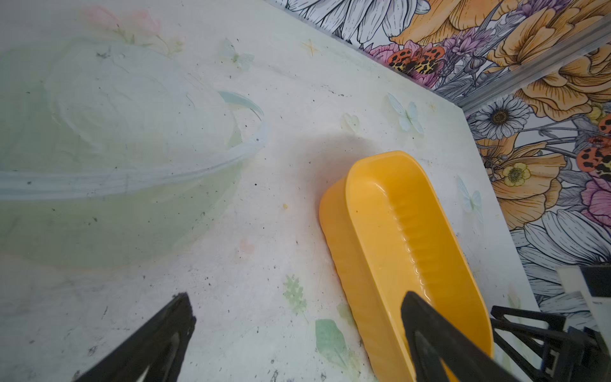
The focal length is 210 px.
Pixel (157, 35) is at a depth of 9.0 inches.
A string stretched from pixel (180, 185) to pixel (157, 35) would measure 6.3 inches.
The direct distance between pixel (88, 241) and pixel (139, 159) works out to 2.7 inches.
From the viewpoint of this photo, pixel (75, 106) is 6.8 inches away.
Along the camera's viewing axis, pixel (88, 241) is 6.0 inches out.
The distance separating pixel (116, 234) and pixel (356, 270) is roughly 8.1 inches.
